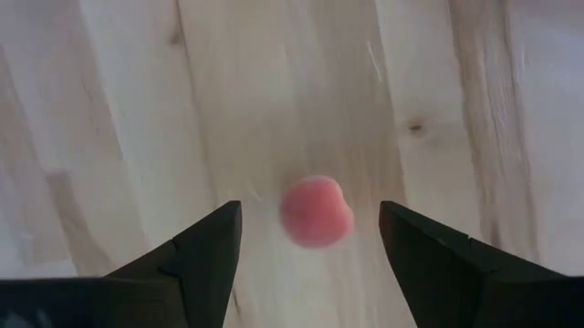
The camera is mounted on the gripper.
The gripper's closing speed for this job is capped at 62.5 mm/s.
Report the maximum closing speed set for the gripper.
The gripper's closing speed is capped at 62.5 mm/s.
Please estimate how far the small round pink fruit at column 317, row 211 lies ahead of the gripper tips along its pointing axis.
0.8 inches
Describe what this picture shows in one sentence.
A small, rounded pink-red object rests on a pale wooden surface, with two black gripper fingers at the bottom of the view.
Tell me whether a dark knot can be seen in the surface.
Yes, a dark knot can be seen in the surface.
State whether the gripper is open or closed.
Open
